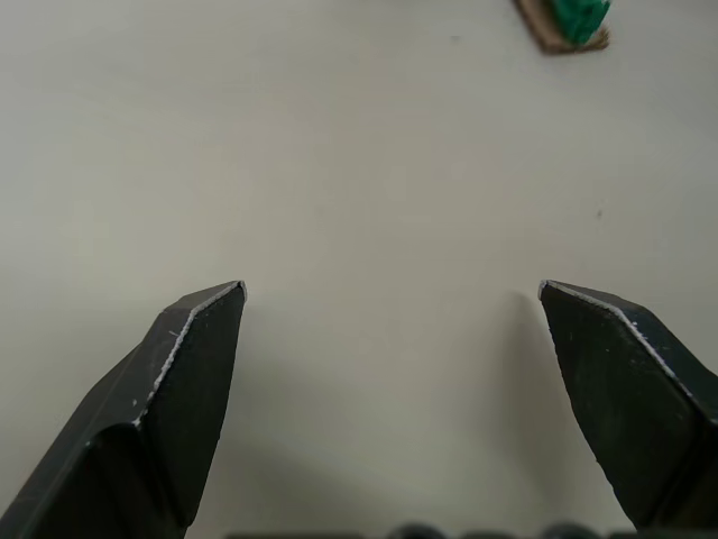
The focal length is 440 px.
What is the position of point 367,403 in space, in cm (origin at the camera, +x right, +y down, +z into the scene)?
(0.2, 3.0, 9.7)

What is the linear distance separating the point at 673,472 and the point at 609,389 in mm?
15

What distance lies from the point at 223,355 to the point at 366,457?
3.6 centimetres

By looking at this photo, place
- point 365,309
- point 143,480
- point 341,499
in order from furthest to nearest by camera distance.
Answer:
point 365,309, point 341,499, point 143,480

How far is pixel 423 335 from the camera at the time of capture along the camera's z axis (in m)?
0.108

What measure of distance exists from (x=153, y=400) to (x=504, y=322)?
0.267 feet

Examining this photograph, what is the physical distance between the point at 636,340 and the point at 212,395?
70mm

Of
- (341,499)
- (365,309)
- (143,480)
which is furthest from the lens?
(365,309)

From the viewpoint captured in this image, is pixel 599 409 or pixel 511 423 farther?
pixel 511 423

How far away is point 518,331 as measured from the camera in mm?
108

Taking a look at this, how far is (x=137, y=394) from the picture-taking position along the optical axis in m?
0.059

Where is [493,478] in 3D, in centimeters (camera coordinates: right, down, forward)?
(2.7, 4.3, 9.0)

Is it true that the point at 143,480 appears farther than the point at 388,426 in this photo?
No

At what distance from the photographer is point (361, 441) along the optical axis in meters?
0.093

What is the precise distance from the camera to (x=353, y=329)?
0.107 m

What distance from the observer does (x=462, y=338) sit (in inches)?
4.20

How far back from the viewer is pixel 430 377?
103 millimetres

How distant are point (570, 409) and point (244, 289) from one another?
0.077m

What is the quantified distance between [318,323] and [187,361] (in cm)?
4.1

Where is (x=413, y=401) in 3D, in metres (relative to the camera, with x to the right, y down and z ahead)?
(0.012, 0.030, 0.099)

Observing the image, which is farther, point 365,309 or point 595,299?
point 365,309

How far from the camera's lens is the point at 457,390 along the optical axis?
9.9 cm

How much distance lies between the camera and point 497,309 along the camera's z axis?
0.111 m
